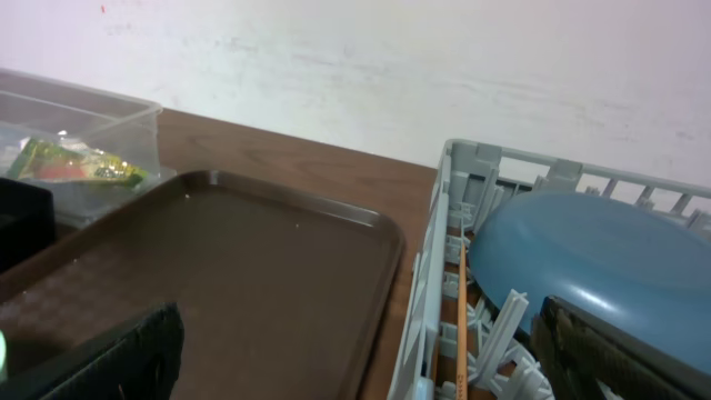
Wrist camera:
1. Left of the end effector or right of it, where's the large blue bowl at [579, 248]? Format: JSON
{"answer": "right"}
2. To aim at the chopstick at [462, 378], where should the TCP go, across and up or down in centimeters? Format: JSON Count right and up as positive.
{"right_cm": 7, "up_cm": -14}
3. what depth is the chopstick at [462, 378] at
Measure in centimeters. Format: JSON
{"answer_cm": 24}
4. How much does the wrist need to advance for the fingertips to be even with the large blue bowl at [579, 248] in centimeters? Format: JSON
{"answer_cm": 15}
